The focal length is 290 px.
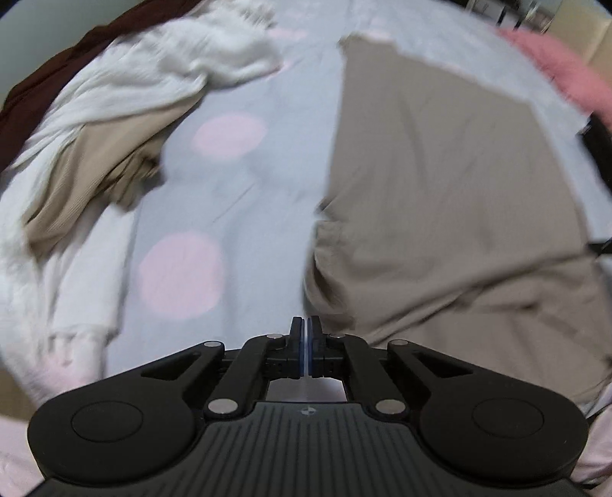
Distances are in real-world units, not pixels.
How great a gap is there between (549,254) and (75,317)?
45.9cm

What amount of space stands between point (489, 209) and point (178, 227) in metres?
0.30

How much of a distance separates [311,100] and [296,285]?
0.715 ft

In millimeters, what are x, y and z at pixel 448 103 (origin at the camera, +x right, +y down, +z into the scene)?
(197, -213, 326)

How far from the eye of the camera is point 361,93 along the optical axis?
0.966 ft

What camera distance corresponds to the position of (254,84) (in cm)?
29.8

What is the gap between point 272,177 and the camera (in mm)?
242

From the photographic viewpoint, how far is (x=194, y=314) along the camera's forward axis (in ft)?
0.62

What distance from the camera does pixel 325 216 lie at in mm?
221

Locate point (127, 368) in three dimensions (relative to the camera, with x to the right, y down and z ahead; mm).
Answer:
(-131, 82, 164)

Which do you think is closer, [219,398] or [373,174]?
[219,398]

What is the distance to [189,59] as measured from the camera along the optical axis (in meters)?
0.25

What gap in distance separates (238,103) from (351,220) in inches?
7.57

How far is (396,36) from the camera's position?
44.1 cm

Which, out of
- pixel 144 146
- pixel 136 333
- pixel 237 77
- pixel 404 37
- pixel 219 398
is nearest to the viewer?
pixel 219 398

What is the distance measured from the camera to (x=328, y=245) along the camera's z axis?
8.42 inches

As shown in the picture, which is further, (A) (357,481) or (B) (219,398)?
(B) (219,398)
